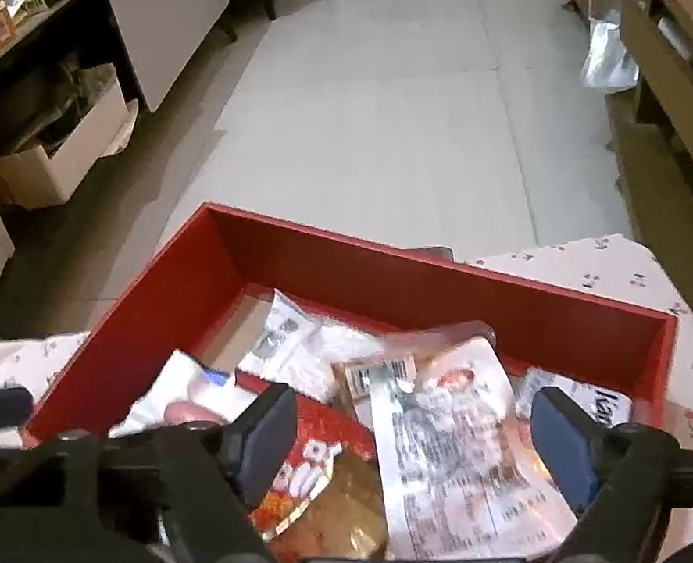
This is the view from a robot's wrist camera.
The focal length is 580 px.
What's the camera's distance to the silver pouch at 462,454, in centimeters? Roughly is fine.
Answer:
20 cm.
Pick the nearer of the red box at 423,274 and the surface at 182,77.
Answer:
The red box at 423,274.
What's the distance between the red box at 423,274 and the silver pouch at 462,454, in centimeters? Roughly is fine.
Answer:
12 cm.
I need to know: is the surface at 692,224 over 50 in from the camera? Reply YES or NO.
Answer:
NO.
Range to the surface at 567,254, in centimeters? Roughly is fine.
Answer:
38 cm.
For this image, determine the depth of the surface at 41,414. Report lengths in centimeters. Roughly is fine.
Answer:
28 cm.
